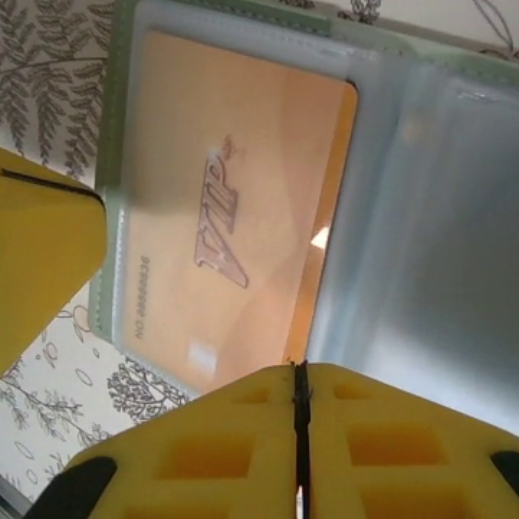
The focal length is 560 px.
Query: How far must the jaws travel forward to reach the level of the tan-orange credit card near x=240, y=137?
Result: 5 cm
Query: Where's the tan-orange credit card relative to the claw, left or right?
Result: left
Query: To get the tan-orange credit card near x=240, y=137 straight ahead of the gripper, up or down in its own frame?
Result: up
